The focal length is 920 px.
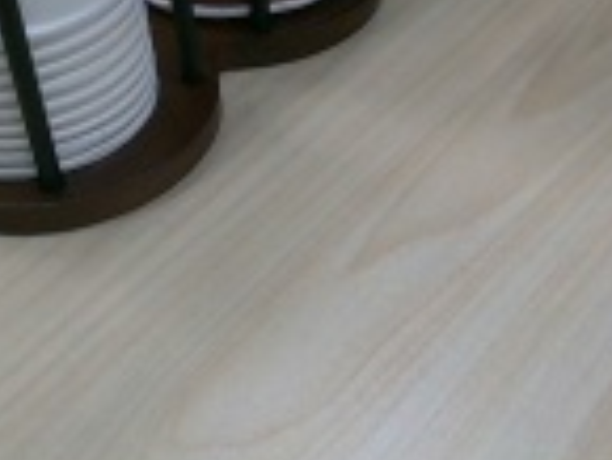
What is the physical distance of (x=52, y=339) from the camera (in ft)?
0.764

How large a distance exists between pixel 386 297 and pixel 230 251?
4.5 cm

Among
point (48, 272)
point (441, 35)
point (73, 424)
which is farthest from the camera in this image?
point (441, 35)

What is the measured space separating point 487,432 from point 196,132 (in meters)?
0.124

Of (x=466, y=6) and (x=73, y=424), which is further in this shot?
(x=466, y=6)

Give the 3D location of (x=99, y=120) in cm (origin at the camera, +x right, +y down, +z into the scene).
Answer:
(-6.0, -3.2, 25.9)

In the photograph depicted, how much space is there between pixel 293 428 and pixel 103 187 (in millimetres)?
93

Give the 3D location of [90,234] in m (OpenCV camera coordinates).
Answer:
(-0.063, 0.001, 0.262)

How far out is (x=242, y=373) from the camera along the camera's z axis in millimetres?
224

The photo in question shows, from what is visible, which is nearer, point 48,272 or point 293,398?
point 293,398

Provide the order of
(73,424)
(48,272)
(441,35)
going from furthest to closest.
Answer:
(441,35)
(48,272)
(73,424)

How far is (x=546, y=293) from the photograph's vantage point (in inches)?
9.52

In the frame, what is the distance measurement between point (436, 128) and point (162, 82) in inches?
3.50

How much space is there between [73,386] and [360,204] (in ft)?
0.321

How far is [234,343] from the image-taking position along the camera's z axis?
23.1cm

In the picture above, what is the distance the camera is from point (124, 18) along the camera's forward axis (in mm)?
252

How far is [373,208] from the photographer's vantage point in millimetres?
266

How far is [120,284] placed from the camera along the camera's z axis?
24.7 cm

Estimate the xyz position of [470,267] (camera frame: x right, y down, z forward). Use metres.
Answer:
(0.042, 0.010, 0.249)

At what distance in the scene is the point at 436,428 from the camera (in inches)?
8.36

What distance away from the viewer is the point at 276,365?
8.90 inches

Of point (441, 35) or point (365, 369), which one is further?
point (441, 35)

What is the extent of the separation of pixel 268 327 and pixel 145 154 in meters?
0.069
